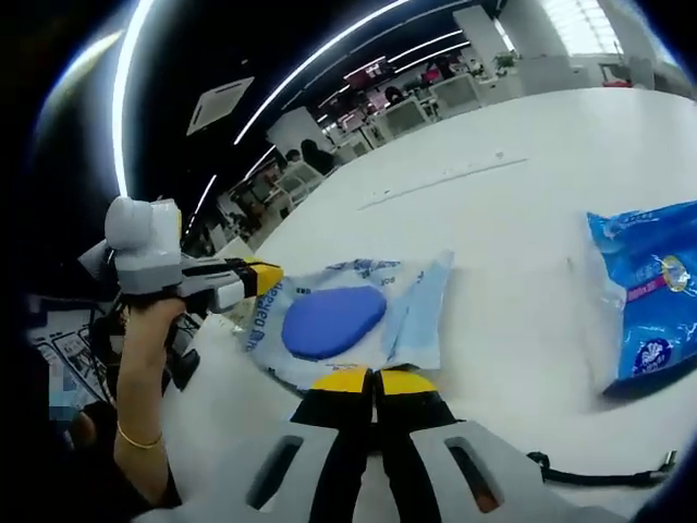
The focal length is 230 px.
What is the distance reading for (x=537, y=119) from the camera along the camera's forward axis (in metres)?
0.312

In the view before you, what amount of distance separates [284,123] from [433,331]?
558.5 cm

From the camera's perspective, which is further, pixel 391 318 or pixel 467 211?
pixel 467 211

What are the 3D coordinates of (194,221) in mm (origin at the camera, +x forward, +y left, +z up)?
(4197, 4136, 1047)

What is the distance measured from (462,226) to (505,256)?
2.60 inches

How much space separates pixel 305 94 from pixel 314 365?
5.595 m

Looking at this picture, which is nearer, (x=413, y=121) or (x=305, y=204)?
(x=305, y=204)

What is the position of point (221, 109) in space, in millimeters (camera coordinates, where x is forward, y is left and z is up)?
(2401, 2315, 2444)

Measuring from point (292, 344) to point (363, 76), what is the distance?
330.6cm

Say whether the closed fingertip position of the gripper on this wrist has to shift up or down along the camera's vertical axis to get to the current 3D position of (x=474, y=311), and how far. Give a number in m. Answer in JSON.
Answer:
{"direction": "up", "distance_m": 0.026}

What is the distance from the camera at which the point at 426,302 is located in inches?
5.56

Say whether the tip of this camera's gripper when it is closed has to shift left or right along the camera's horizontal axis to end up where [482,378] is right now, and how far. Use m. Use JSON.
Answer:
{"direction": "right", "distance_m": 0.050}

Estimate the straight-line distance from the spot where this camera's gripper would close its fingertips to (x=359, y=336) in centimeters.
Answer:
3.7

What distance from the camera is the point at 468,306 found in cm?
14.5

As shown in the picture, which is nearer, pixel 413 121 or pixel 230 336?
pixel 230 336

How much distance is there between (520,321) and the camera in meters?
0.114

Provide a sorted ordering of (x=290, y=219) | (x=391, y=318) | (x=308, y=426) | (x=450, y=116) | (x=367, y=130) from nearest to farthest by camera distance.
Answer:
(x=308, y=426) → (x=391, y=318) → (x=290, y=219) → (x=450, y=116) → (x=367, y=130)

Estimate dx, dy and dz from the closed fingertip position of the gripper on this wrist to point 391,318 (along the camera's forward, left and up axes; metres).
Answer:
(0.029, -0.004, 0.019)

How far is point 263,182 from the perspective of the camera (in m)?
4.631

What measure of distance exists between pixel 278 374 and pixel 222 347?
0.765ft

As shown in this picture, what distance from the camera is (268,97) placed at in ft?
10.594

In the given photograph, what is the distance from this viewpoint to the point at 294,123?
427.9 centimetres

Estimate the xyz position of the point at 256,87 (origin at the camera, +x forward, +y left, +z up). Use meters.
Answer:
(2.748, 1.984, 3.118)

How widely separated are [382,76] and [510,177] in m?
3.145

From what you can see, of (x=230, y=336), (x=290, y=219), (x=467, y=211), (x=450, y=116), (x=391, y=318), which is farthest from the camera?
(x=450, y=116)

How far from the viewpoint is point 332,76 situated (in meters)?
3.693

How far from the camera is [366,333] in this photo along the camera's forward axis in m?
0.160
